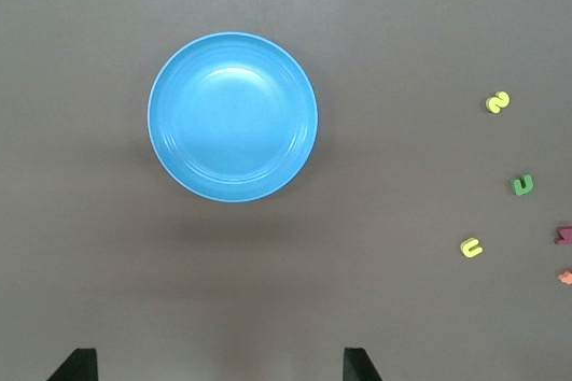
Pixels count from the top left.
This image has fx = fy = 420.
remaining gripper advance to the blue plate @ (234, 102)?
I'd say 0.347 metres.
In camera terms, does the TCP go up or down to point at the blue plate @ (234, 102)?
Up, in the camera frame.
